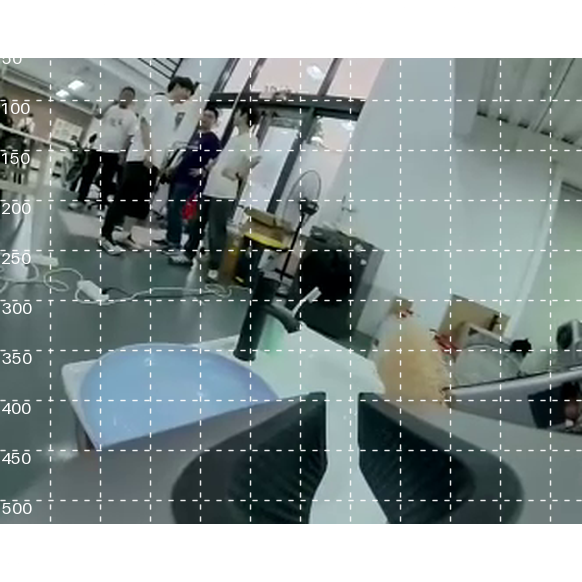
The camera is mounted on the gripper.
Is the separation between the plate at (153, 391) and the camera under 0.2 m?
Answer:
no
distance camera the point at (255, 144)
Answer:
around 2.26 m
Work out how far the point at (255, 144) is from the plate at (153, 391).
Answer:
around 2.43 m
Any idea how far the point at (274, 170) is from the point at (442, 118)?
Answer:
around 2.33 m
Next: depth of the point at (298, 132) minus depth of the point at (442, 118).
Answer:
around 1.18 m
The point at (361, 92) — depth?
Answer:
around 2.90 m
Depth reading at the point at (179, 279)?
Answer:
around 2.20 m
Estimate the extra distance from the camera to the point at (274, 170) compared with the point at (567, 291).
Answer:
around 1.88 m
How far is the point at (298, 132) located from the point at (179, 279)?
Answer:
around 2.62 m
